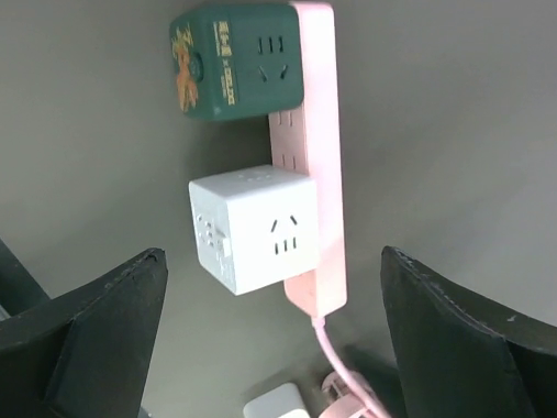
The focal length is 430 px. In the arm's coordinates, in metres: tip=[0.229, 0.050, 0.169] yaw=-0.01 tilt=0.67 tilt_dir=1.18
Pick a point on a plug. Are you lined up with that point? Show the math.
Plug: pixel (255, 213)
Where the gripper would land if lowered vertically: (226, 195)
Offset right in the picture ≈ 0.015 m
Offset up in the picture ≈ -0.011 m
Picture right, in the arm's axes = (cos(yaw), sin(yaw)) = (cos(-0.01), sin(-0.01)) = (1.000, -0.010)
Picture up, in the arm's axes = (-sin(yaw), cos(yaw)) = (0.010, 1.000)
Move = offset right * picture right + offset up * picture up = 0.015 * (1.000, -0.010) + (-0.011) * (0.010, 1.000) = (0.015, -0.011) m
New position = tip + move = (0.229, 0.050) + (0.015, -0.011) = (0.244, 0.039) m
Distance to move = sqrt(0.015^2 + (-0.011)^2) = 0.019 m
Lined up (within 0.02 m)? 0.019 < 0.02, so yes
